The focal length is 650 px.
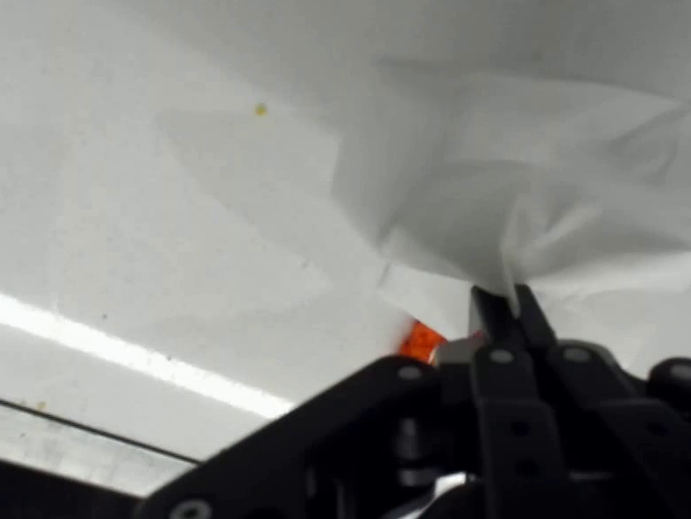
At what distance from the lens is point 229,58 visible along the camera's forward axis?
167 millimetres

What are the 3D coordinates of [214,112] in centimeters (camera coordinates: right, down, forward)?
(-3.4, -3.8, 17.1)

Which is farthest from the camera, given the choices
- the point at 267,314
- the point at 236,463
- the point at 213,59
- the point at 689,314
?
the point at 689,314

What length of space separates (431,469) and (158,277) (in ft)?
0.319

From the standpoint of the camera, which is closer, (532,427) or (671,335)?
(532,427)

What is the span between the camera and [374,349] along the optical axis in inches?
8.23

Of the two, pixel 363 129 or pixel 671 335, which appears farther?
pixel 671 335

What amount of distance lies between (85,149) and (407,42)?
88 millimetres

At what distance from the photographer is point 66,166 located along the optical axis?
0.551 ft

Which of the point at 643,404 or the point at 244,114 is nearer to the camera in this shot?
the point at 643,404

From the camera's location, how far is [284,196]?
0.184 meters

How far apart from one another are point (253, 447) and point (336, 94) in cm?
10.7

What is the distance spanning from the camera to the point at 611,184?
163 millimetres

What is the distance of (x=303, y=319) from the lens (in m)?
0.199

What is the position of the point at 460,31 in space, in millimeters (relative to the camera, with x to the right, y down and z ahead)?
(31, -62, 177)

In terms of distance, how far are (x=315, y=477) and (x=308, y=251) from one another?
0.101 metres

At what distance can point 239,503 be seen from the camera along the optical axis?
0.290 feet

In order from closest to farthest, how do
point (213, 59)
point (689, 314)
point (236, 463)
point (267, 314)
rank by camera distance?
point (236, 463) < point (213, 59) < point (267, 314) < point (689, 314)

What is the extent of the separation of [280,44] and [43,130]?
62 millimetres

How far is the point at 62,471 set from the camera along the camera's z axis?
198 millimetres

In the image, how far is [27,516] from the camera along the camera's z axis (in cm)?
20.5

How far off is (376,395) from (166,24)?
10.6cm

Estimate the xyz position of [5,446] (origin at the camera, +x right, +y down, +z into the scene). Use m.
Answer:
(-0.096, 0.053, 0.191)
